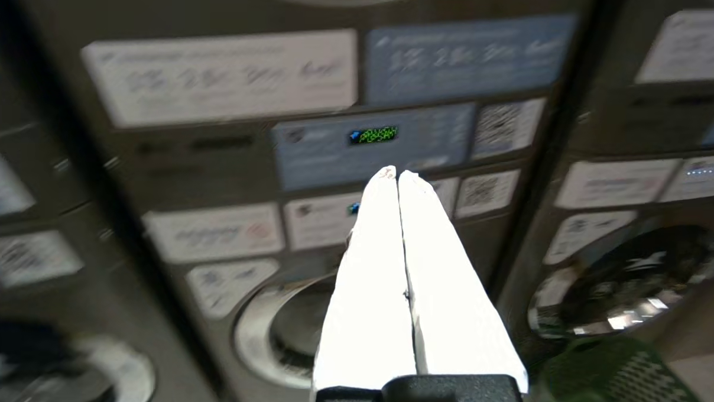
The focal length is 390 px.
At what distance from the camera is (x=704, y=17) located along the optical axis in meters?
0.51

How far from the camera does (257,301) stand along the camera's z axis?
0.74 meters

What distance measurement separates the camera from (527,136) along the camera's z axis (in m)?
0.62

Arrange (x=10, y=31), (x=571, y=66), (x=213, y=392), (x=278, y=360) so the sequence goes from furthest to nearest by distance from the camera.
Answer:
(x=213, y=392) → (x=278, y=360) → (x=571, y=66) → (x=10, y=31)

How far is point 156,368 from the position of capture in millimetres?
844

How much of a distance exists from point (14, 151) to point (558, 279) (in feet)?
3.30

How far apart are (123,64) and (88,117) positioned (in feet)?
0.32

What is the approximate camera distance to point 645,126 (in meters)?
0.62

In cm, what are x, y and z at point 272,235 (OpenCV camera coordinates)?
(-13.6, 5.6, 63.0)

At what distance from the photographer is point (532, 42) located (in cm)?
50.8

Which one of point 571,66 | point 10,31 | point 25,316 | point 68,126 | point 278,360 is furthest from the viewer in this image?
point 278,360

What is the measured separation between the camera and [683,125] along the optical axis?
62.8 centimetres

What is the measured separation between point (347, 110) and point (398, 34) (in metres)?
0.11

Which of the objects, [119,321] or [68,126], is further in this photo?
[119,321]

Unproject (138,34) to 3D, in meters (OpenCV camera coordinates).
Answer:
(-0.226, -0.172, 0.406)

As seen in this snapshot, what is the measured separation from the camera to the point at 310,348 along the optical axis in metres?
0.91

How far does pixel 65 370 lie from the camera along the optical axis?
2.553 feet

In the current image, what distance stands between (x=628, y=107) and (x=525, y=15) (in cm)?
25.4

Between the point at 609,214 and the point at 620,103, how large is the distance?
26.0 centimetres

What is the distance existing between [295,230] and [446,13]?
1.239ft

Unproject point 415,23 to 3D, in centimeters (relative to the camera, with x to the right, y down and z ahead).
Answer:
(6.9, -20.6, 45.5)

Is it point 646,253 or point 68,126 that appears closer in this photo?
point 68,126

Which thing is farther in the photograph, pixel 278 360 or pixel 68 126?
pixel 278 360
